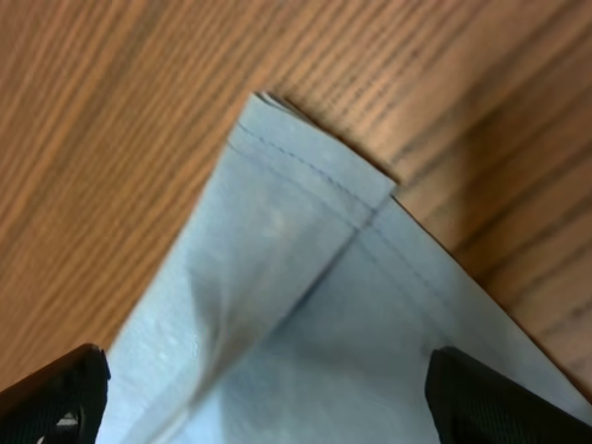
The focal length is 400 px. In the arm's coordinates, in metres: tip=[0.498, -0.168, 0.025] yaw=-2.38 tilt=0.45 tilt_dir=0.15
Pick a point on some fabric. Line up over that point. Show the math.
Fabric: pixel (304, 302)
Spot straight below the gripper: (300, 321)
Gap right in the picture: about 0.001 m
Gap up in the picture: about 0.006 m
Picture right, in the arm's axes = (cos(yaw), sin(yaw)) = (cos(-2.38), sin(-2.38)) = (-0.724, -0.690)
Picture up, in the arm's axes = (-sin(yaw), cos(yaw)) = (0.690, -0.724)
Move = gap right * picture right + gap up * picture up = 0.001 * (-0.724, -0.690) + 0.006 * (0.690, -0.724) = (0.003, -0.005) m
Goal = tip + move = (0.498, -0.168) + (0.003, -0.005) = (0.501, -0.173) m
Length of the move = sqrt(0.003^2 + (-0.005)^2) = 0.006 m
Lined up already (within 0.02 m)? 0.006 < 0.02, so yes
